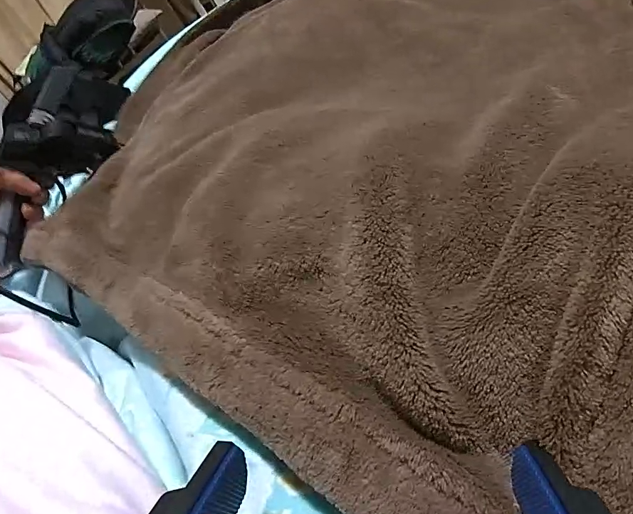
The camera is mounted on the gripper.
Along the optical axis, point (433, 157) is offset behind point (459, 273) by 47 millimeters.
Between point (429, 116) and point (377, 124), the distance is 30 millimeters.
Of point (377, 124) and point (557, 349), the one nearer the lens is point (557, 349).
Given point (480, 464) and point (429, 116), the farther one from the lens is point (429, 116).
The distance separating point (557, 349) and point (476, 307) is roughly 35 millimeters.
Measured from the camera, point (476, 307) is 151 millimeters away.
